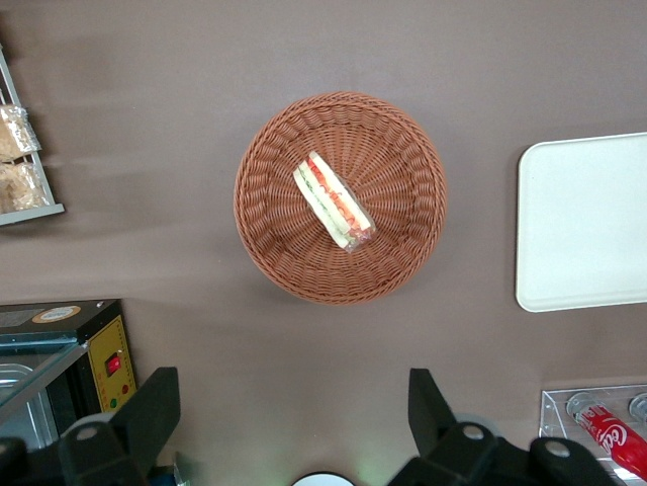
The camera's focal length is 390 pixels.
### Compute the norm of the vector from the point at (x=493, y=356) to the point at (x=90, y=362). In centimeters, please.
61.6 centimetres

### From the camera, how far is the point at (x=255, y=119)? In centimeters, please.
56.3 centimetres

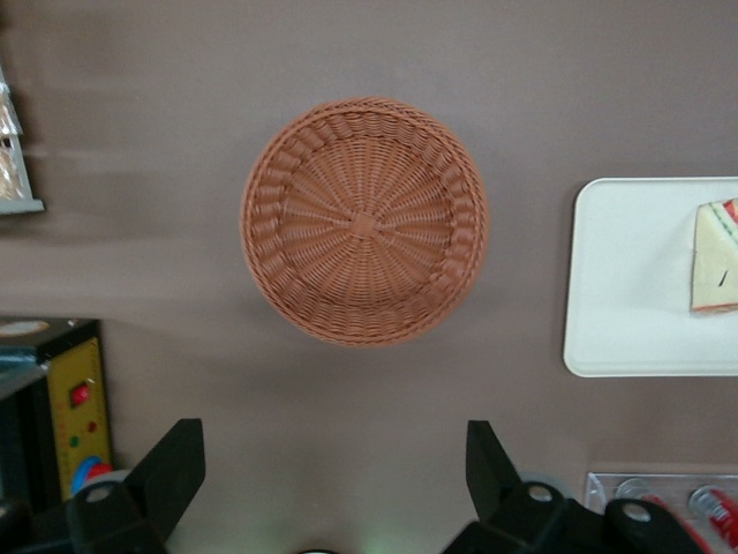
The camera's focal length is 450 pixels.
### Compute the norm of the vector from the point at (x=654, y=239) to the point at (x=484, y=164). In centimeters, please.
24.3 centimetres

### From the camera, how far is the point at (x=407, y=122)? In centimeters, please.
50.4 centimetres

